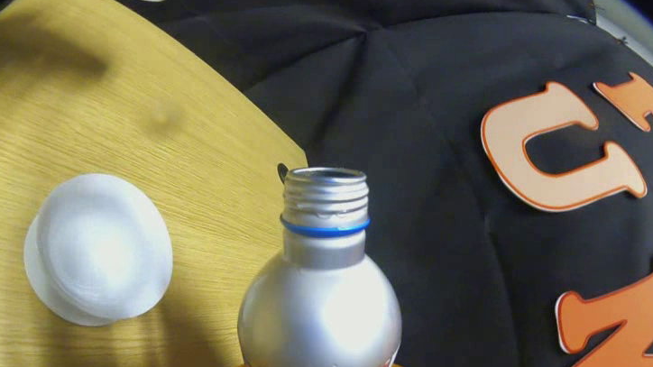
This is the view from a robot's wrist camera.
farther from viewpoint point 208,97 vs point 228,258 ... Point 208,97.
point 427,347 z-depth ... 401 millimetres.
distance from point 427,347 to point 487,253 ... 212 millimetres.
distance to point 487,253 minus distance to point 114,85 ... 168 millimetres.
camera-to-point 462,62 distance ... 601 millimetres.
depth reading for point 336,364 ... 72 millimetres.
line length point 208,97 to point 228,258 ... 310 millimetres.
